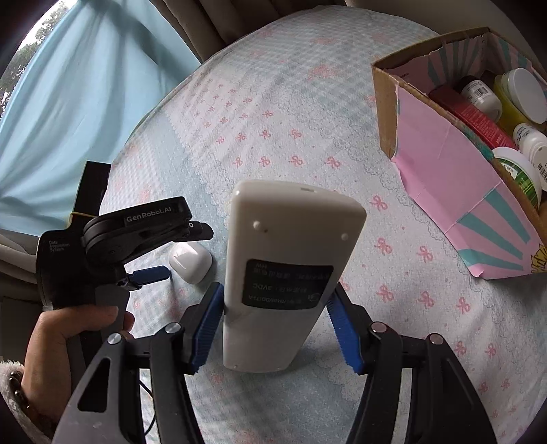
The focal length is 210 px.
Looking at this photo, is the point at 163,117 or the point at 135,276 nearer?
the point at 135,276

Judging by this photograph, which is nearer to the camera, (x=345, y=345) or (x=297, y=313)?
(x=345, y=345)

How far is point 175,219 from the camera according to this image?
0.463ft

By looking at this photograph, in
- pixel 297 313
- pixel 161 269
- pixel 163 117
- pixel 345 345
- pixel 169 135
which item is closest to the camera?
pixel 345 345

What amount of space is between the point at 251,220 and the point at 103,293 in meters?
0.13

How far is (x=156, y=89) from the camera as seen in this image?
579 millimetres

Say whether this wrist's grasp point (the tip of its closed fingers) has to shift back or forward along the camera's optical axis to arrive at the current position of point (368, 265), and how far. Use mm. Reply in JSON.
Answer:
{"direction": "forward", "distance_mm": 30}

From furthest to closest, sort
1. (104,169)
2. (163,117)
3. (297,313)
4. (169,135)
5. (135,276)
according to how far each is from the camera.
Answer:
(163,117) → (169,135) → (135,276) → (104,169) → (297,313)

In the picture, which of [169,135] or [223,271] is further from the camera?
[169,135]

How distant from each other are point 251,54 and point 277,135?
295 mm

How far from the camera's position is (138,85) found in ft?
1.70

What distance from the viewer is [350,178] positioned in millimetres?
183

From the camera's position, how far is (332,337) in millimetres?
154

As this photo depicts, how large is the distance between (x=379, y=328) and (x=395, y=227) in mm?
114

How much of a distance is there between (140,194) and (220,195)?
203 mm

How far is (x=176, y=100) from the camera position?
38.1 centimetres

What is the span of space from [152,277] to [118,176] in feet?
1.22

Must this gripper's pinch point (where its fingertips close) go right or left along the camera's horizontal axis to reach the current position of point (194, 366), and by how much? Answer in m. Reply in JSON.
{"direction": "left", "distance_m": 0.030}

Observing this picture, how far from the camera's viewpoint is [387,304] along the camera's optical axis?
144 mm

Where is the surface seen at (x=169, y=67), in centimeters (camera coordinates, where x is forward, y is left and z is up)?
(53.3, 39.7, 63.0)

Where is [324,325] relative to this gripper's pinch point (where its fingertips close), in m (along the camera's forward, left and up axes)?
(0.031, -0.041, -0.041)

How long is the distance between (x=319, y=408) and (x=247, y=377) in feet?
0.26

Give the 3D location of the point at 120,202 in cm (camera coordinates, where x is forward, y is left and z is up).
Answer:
(36.4, 33.5, 6.6)

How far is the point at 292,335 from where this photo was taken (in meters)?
0.11

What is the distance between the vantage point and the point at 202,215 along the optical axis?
0.813 feet

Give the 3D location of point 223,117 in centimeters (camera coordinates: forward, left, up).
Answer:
(28.6, 7.9, 18.1)

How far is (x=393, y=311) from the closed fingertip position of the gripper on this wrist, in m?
0.10
